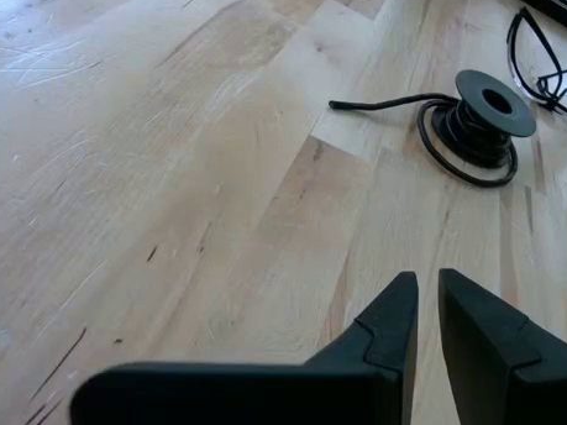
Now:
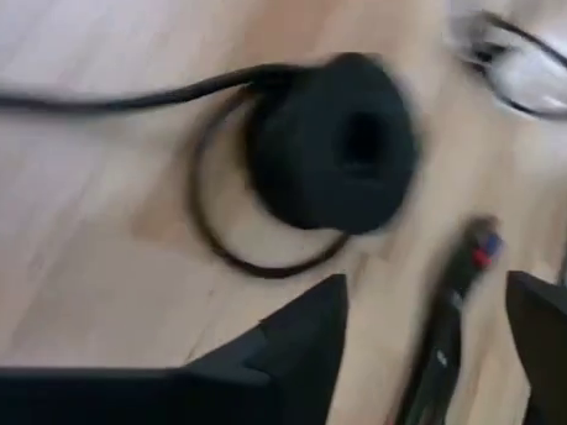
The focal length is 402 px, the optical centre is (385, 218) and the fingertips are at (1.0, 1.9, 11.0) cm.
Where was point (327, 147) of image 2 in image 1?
[478, 97]
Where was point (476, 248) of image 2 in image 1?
out of view
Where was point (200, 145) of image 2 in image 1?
[421, 119]
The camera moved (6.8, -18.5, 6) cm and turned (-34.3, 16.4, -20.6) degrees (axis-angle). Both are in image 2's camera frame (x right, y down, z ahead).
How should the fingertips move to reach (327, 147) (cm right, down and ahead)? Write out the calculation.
Match in image 1: (478, 97)
Lens distortion: small
Without the rotation = (478, 97) rotated by (34.3, -16.4, 20.6) degrees = (481, -207)
Disparity in y = -207 - 147 = -354 px
Pixels from centre = -207 - 218 = -425 px
Depth = (focal length * move down - pixels from centre * move ahead) / disparity = (402 * (-18.5) - (-425) * 6) / (-354) = (-7437 - (-2550)) / (-354) = -4887 / (-354) = 13.8 cm
Right of the camera = (x - centre x) * depth / focal length = (327 - 385) * 13.8 / 402 = -2.0 cm
Down from the camera = (y - centre y) * depth / focal length = (147 - 218) * 13.8 / 402 = -2.4 cm
From the fingertips = (right, down, depth) - fingertips = (-2.0, -2.4, 13.8) - (1.0, 1.9, 11.0) = (-3.0, -4.3, 2.8) cm
Is that point where the fingertips would close? no
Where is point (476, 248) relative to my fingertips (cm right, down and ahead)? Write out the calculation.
Match in image 1: out of view, so can't triangulate
Depth ~ 25.8 cm
Right of the camera = (x - centre x) * depth / focal length = (476 - 385) * 25.8 / 402 = 5.8 cm
Down from the camera = (y - centre y) * depth / focal length = (248 - 218) * 25.8 / 402 = 1.9 cm
From the fingertips = (right, down, depth) - fingertips = (5.8, 1.9, 25.8) - (1.0, 1.9, 11.0) = (4.8, 0.0, 14.8) cm
Is that point where the fingertips would close? no
